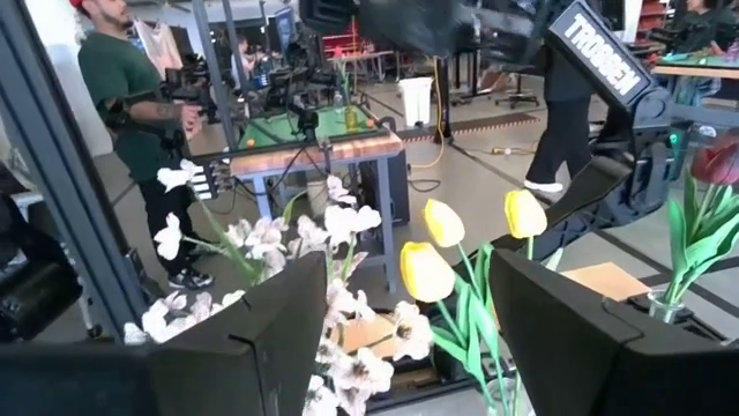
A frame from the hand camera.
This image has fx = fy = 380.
Comparing closeness to the camera, which of these claims is a mistake: the leaf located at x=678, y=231 is nearer or the bloom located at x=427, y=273 is nearer? -> the leaf is nearer
If one arm comes in from the left edge of the photo and another from the right, which arm is nearer to the leaf, right or left? -> right
Which side of the bloom would I tap, left or right as seen in the image, to move it farther from the leaf? -> right
After exchanging the positions of the bloom and the leaf, would the camera see the leaf as the nearer of the two? -> yes
